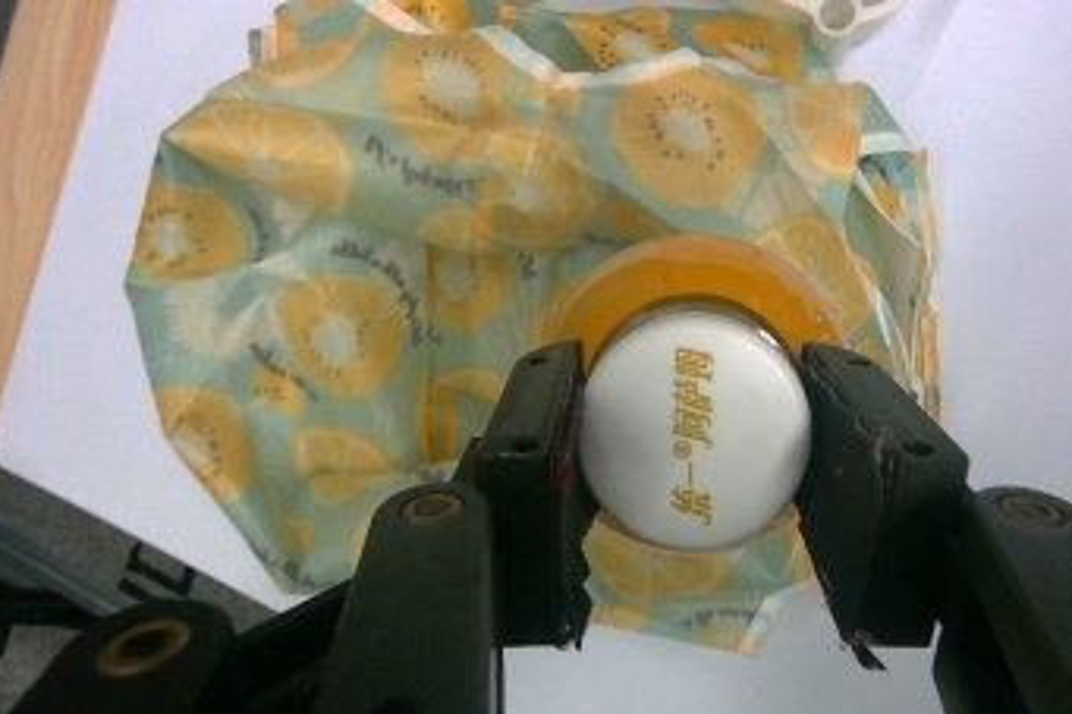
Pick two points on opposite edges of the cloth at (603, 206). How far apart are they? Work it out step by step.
Physical span ≈ 26.6 cm
Edge pixels: (144, 344), (890, 120)
Span in pixels = √((890 − 144)² + (344 − 120)²) = 779 px
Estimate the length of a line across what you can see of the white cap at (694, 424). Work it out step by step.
Physical span ≈ 3.3 cm
Edge pixels: (694, 312), (694, 548)
Span in pixels = 548 − 312 = 236 px
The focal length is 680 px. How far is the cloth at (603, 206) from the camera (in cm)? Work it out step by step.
Distance = focal length × physical span / span in pixels = 680 × 26.6 / 779 = 23.2 cm
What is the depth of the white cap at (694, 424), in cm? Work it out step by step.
Distance = focal length × physical span / span in pixels = 680 × 3.3 / 236 = 9.5 cm
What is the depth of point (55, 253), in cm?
34.9
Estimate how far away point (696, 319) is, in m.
0.091
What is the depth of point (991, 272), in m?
0.279
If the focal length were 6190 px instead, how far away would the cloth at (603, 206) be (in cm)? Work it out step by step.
Distance = focal length × physical span / span in pixels = 6190 × 26.6 / 779 = 211.4 cm
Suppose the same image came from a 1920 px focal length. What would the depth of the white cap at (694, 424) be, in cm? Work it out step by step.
Distance = focal length × physical span / span in pixels = 1920 × 3.3 / 236 = 26.8 cm
